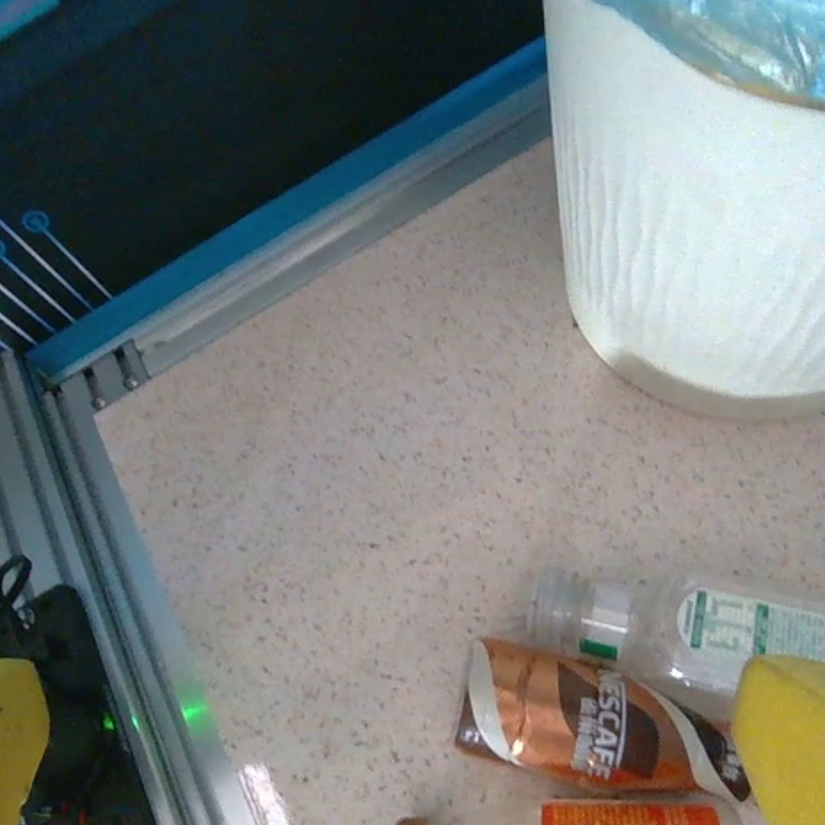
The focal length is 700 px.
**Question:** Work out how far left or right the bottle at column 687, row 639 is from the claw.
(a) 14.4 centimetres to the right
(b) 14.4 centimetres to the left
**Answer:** a

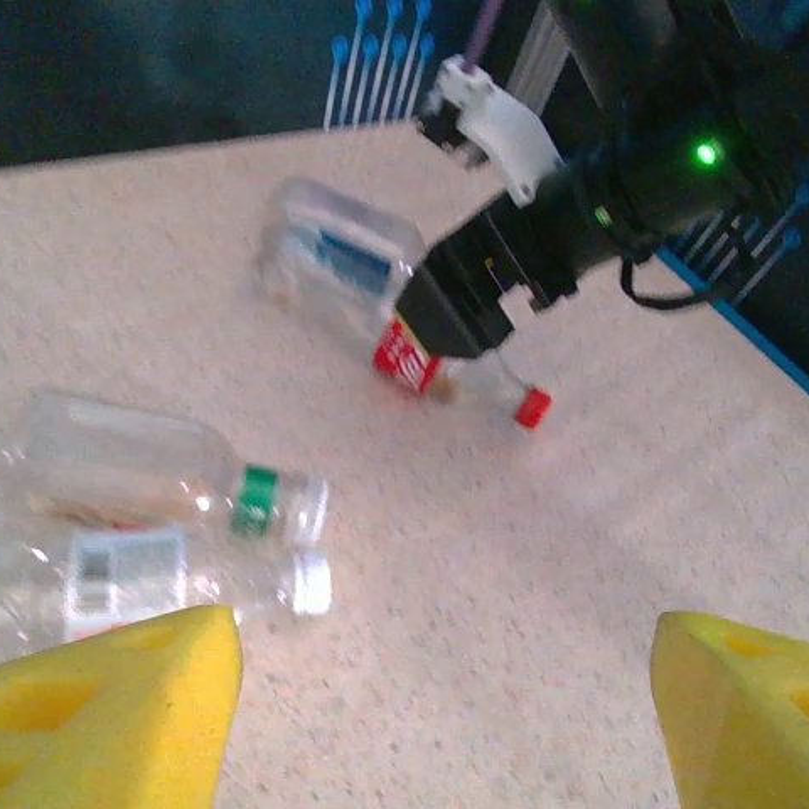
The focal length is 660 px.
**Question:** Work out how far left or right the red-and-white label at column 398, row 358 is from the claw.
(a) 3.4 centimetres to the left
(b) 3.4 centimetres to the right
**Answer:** a

